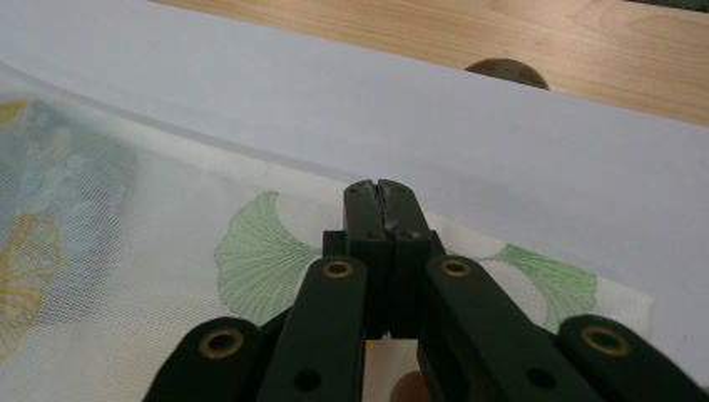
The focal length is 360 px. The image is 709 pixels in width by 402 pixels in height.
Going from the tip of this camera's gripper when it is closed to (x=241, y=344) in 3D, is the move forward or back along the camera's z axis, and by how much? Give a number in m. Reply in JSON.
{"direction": "back", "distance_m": 0.059}

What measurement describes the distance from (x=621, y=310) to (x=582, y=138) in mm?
69

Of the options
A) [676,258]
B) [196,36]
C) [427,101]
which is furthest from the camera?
[196,36]

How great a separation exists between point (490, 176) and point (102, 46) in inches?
8.96

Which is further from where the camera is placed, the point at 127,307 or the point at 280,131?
the point at 280,131

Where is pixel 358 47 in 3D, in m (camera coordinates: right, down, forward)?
(0.002, -0.079, 0.187)

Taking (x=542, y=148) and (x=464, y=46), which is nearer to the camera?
(x=542, y=148)

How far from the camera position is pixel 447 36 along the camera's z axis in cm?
19.2

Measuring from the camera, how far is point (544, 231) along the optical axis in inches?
5.44

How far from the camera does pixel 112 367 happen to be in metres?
0.133

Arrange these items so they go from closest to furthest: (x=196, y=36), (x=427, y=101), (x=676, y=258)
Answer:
(x=676, y=258)
(x=427, y=101)
(x=196, y=36)

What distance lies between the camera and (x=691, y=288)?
0.125m

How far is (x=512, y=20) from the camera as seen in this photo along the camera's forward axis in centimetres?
19.4

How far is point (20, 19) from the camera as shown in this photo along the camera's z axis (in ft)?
0.758

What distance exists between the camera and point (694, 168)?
139 mm

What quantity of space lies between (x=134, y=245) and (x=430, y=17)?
0.187 m

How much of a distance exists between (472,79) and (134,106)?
16.8 cm

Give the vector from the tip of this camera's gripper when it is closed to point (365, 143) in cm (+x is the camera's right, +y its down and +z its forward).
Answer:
(-0.4, -3.2, 5.1)

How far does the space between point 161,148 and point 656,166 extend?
20.8cm

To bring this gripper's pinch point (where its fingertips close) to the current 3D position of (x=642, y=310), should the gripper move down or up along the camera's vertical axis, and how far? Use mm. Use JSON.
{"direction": "down", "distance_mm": 31}

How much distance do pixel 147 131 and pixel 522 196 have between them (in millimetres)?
170

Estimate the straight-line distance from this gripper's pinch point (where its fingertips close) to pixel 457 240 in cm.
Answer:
4.2

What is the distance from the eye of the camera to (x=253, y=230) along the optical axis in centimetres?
14.8

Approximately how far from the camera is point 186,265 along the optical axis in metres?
0.145

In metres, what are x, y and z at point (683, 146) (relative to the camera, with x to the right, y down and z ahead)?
(0.131, -0.021, 0.143)

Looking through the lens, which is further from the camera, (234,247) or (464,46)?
(464,46)

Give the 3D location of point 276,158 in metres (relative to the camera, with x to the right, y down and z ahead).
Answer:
(-0.034, -0.019, 0.162)
